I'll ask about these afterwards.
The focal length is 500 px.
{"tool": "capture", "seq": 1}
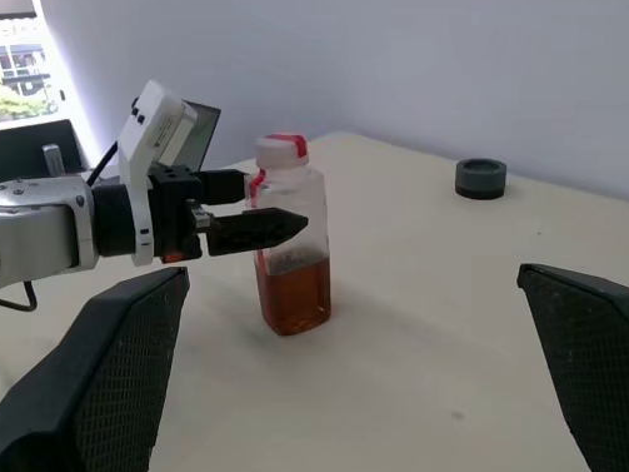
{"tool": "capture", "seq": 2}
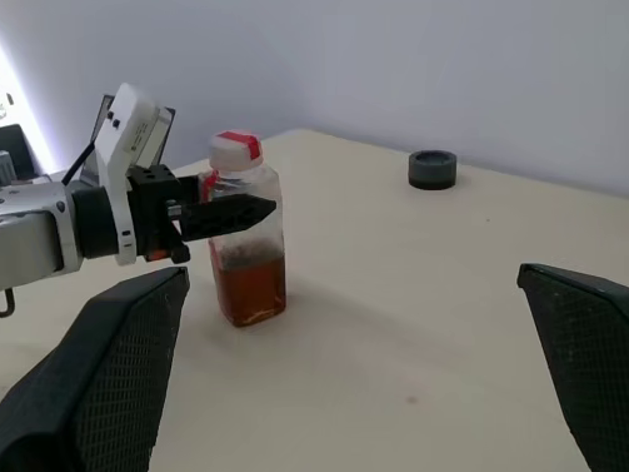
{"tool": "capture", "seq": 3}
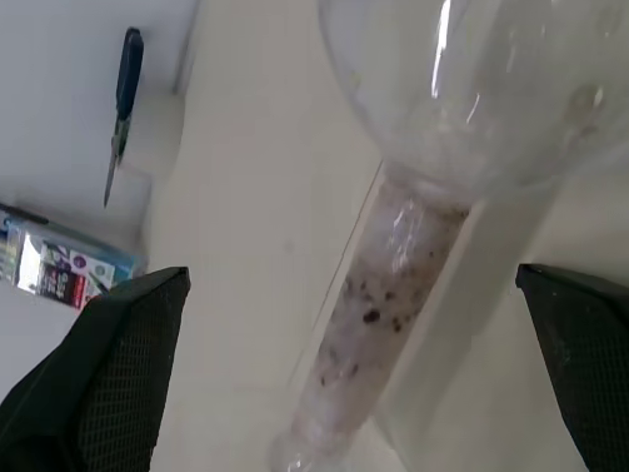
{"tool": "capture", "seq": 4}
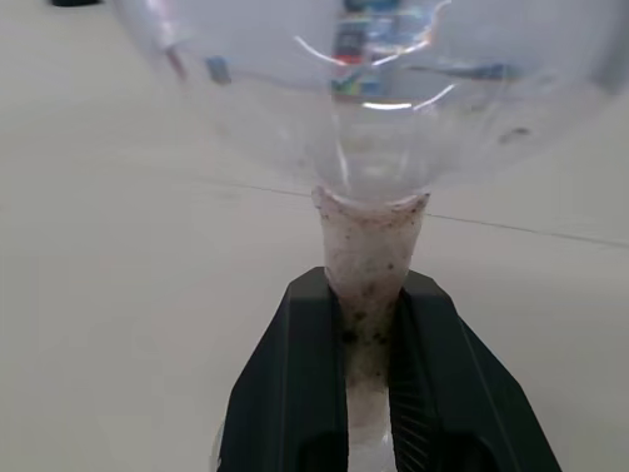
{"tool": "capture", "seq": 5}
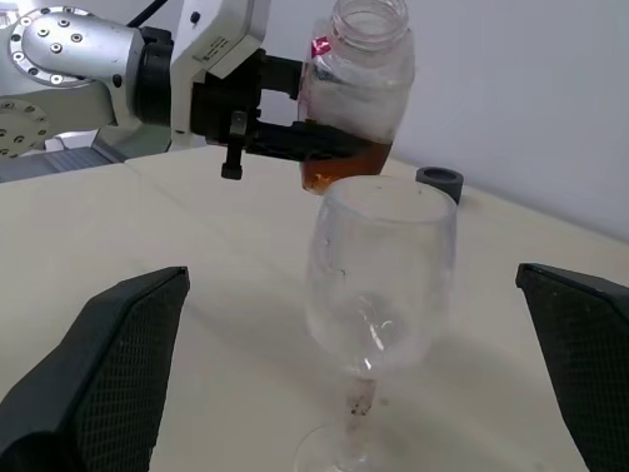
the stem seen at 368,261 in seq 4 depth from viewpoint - 7.4 cm
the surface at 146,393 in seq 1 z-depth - 7.6 cm
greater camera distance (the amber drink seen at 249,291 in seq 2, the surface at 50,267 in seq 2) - the amber drink seen at 249,291 in seq 2
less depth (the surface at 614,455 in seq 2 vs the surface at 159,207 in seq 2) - the surface at 614,455 in seq 2
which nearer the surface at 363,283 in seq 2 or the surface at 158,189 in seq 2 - the surface at 158,189 in seq 2
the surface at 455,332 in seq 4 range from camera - 7.3 cm
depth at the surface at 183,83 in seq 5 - 25.5 cm
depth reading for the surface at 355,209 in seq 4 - 7.1 cm
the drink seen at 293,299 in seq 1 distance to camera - 38.3 cm
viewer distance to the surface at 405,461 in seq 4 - 7.2 cm
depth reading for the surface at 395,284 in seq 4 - 7.7 cm
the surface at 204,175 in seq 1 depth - 37.2 cm
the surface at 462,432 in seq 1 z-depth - 30.4 cm
